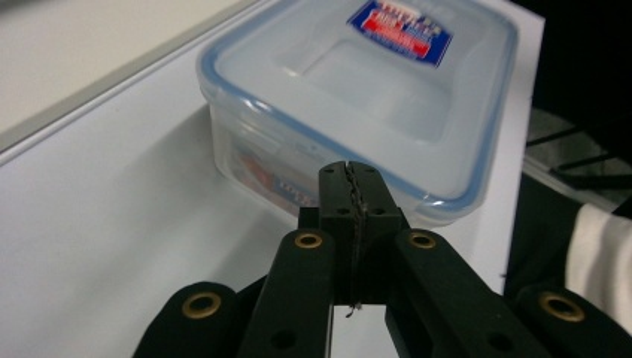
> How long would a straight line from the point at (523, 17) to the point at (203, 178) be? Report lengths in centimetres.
~45.9 centimeters
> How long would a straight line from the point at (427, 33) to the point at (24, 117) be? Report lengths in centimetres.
~20.9 centimeters
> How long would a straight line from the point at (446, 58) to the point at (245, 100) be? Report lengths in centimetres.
~10.9 centimeters
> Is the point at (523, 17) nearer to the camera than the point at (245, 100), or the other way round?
the point at (245, 100)
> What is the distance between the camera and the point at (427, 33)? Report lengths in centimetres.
~17.4 centimeters
